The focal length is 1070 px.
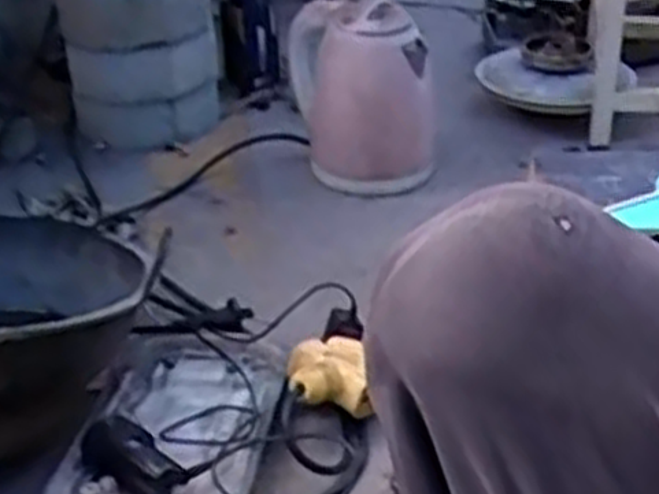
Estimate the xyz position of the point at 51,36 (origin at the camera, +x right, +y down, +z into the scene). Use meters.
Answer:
(-0.452, -0.343, 1.746)

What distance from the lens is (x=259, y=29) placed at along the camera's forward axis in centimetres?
163.5

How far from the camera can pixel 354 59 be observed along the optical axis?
127.4cm

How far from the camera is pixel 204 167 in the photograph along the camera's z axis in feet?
4.563

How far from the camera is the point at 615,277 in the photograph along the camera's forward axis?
0.388m

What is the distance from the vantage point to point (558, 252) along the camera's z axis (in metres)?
0.387

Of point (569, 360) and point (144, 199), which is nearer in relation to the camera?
point (569, 360)

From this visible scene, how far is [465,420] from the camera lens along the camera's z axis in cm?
38.2

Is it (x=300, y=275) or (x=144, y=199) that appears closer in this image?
(x=300, y=275)

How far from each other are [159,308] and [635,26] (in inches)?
32.93

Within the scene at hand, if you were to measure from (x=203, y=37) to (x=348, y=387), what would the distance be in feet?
2.459

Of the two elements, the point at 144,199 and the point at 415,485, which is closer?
the point at 415,485

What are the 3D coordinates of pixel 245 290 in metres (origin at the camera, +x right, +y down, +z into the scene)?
(-0.086, 0.045, 1.102)

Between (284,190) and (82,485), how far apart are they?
58.3 centimetres

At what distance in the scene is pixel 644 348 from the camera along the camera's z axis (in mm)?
376

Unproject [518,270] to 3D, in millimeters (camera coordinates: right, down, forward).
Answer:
(67, 8, 380)

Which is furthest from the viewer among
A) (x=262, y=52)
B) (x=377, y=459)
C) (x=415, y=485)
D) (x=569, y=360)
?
(x=262, y=52)

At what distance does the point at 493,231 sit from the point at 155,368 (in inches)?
25.45

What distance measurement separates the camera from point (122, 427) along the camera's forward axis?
2.744 ft

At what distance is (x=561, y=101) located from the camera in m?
1.443

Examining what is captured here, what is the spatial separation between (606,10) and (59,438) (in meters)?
0.847

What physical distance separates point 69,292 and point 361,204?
0.391m

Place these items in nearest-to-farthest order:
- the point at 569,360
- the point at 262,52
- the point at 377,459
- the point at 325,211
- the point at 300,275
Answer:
the point at 569,360, the point at 377,459, the point at 300,275, the point at 325,211, the point at 262,52
